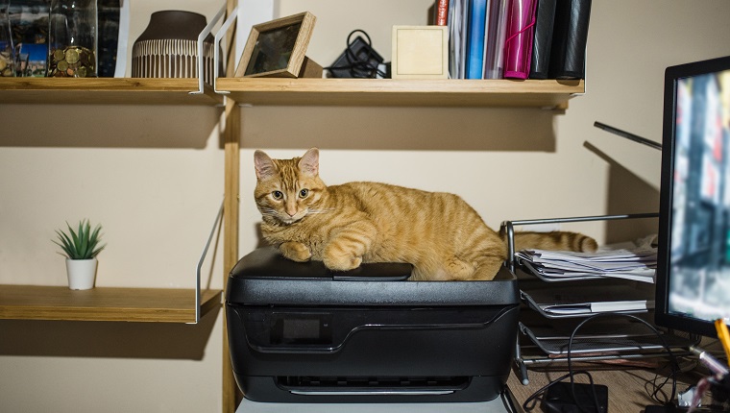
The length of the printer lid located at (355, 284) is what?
About 0.41 m.

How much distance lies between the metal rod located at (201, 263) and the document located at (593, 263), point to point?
About 0.65 m.

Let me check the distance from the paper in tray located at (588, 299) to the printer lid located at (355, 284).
About 0.42 m.

